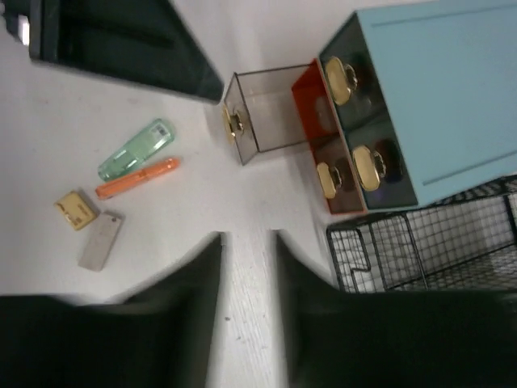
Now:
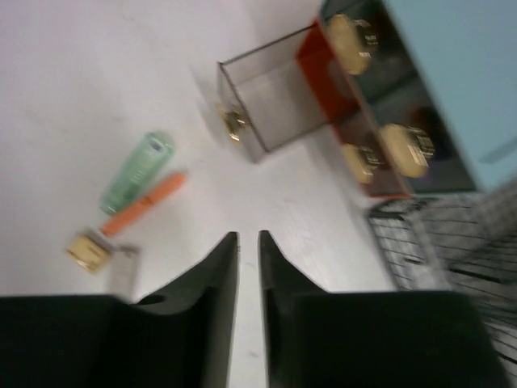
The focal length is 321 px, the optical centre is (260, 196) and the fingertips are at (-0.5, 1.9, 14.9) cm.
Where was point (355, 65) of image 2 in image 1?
[340, 97]
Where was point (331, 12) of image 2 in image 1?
[327, 58]
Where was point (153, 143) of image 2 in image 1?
[159, 127]
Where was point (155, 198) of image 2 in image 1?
[150, 175]
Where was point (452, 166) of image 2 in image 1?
[401, 187]
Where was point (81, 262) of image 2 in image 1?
[69, 216]
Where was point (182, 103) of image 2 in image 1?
[192, 100]
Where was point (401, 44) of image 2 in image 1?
[375, 88]
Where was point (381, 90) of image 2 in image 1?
[355, 123]
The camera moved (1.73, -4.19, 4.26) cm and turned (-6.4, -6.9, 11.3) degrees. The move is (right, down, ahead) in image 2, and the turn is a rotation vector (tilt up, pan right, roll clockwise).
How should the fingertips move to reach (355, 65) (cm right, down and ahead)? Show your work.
Match in image 1: (340, 97)
Lens distortion: small
Corrected for the turn = (340, 97) rotated by (6.4, 6.9, -11.3) degrees = (360, 33)
Shift in y = 33 - 65 = -32 px
Pixels from centre = 33 - 196 = -163 px
Depth = (focal length × move down - pixels from centre × move ahead) / shift = (321 × (-4.19) - (-163) × 4.26) / (-32) = (-1344.99 - (-694.38)) / (-32) = -650.61 / (-32) = 20.3 cm
Right of the camera = (x - centre x) × depth / focal length = (355 - 260) × 20.3 / 321 = 6.0 cm
Down from the camera = (y - centre y) × depth / focal length = (65 - 196) × 20.3 / 321 = -8.3 cm
Offset = (right, down, depth) - fingertips = (6.0, -8.3, 20.3) - (-0.5, 1.9, 14.9) = (6.5, -10.2, 5.4) cm
Would the fingertips close on that exact spot? no
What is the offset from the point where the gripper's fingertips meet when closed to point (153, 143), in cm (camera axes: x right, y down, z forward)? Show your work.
Match in image 1: (159, 127)
Lens distortion: small
Corrected for the turn = (159, 127) rotated by (6.4, 6.9, -11.3) degrees = (183, 109)
Shift in y = 109 - 143 = -34 px
Pixels from centre = 109 - 196 = -87 px
Depth = (focal length × move down - pixels from centre × move ahead) / shift = (321 × (-4.19) - (-87) × 4.26) / (-34) = (-1344.99 - (-370.62)) / (-34) = -974.37 / (-34) = 28.7 cm
Right of the camera = (x - centre x) × depth / focal length = (153 - 260) × 28.7 / 321 = -9.6 cm
Down from the camera = (y - centre y) × depth / focal length = (143 - 196) × 28.7 / 321 = -4.7 cm
Offset = (right, down, depth) - fingertips = (-9.6, -4.7, 28.7) - (-0.5, 1.9, 14.9) = (-9.1, -6.6, 13.8) cm
Would the fingertips close on that exact spot? no
